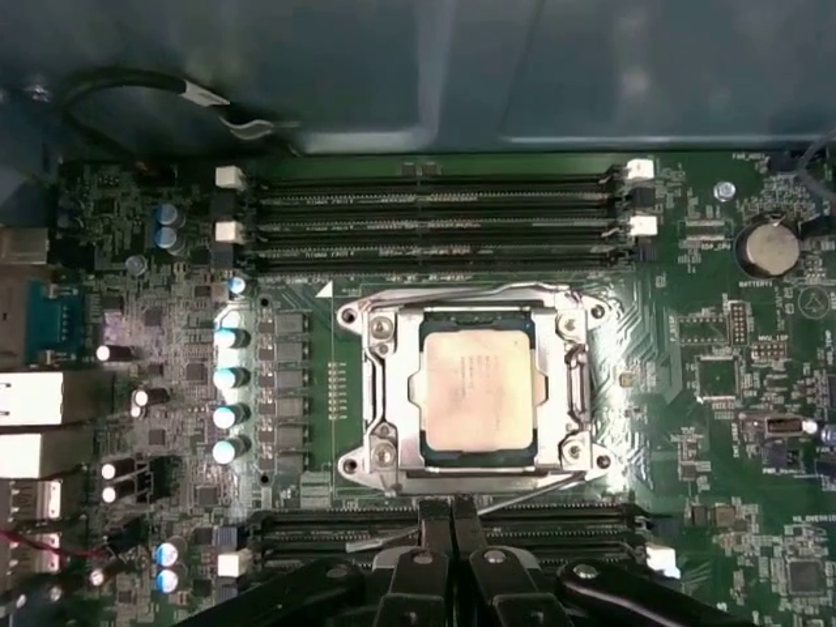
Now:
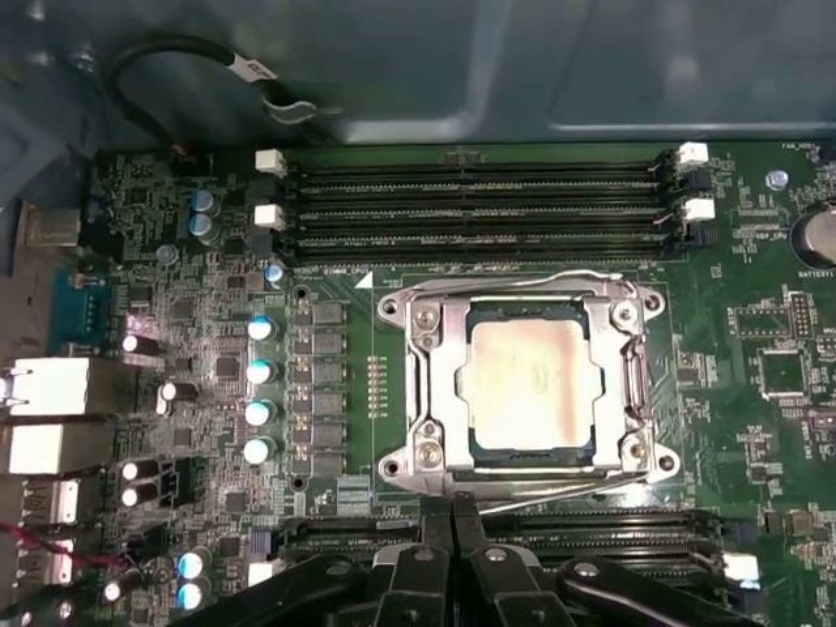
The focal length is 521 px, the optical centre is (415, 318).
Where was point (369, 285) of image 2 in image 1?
[329, 294]
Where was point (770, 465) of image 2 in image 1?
[699, 463]
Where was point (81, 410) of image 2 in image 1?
[58, 421]
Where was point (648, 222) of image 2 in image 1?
[597, 234]
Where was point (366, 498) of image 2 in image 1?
[326, 492]
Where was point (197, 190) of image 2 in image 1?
[163, 201]
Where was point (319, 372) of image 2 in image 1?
[281, 378]
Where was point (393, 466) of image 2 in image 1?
[352, 465]
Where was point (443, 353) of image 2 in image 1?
[397, 360]
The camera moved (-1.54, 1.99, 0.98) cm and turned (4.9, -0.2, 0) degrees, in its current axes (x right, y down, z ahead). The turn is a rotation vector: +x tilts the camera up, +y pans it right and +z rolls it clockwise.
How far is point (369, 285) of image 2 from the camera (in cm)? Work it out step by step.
In image 1: (329, 294)
Lens distortion: small
With the camera's turn undone = (329, 294) rotated by (-4.9, 0.2, 0) degrees = (331, 339)
Disparity in y = 339 − 285 = 54 px
Pixels from centre = 339 − 318 = 21 px
Depth = (focal length × move down − pixels from centre × move ahead) / disparity = (521 × 1.99 − 21 × 0.98) / 54 = (1036.79 − 20.58) / 54 = 1016.21 / 54 = 18.8 cm
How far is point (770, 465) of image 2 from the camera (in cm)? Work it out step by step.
In image 1: (699, 463)
Lens distortion: small
With the camera's turn undone = (699, 463) rotated by (-4.9, 0.2, 0) degrees = (709, 513)
Disparity in x = 709 − 770 = -61 px
Pixels from centre = 709 − 415 = 294 px
Depth = (focal length × move right − pixels from centre × move ahead) / disparity = (521 × (-1.54) − 294 × 0.98) / (-61) = (-802.34 − 288.12) / (-61) = -1090.46 / (-61) = 17.9 cm
